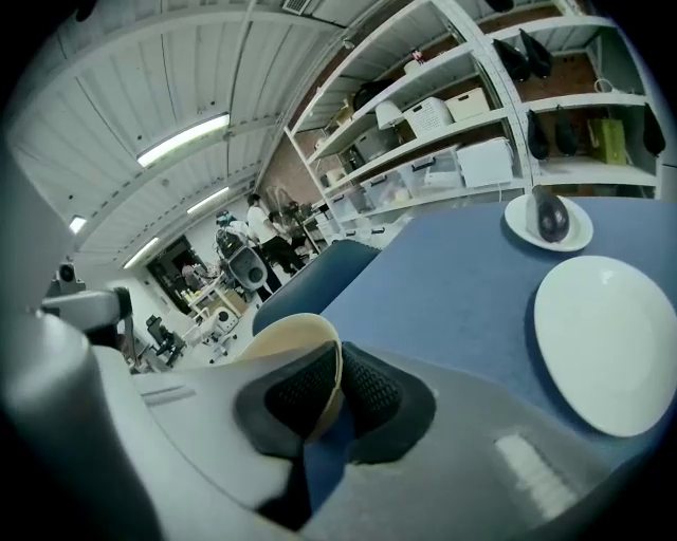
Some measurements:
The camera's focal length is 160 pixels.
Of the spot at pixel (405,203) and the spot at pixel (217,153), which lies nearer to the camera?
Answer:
the spot at pixel (405,203)
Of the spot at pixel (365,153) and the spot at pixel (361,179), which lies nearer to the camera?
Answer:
the spot at pixel (365,153)
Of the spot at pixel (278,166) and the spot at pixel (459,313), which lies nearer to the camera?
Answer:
the spot at pixel (459,313)
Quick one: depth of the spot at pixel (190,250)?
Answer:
3.8 metres
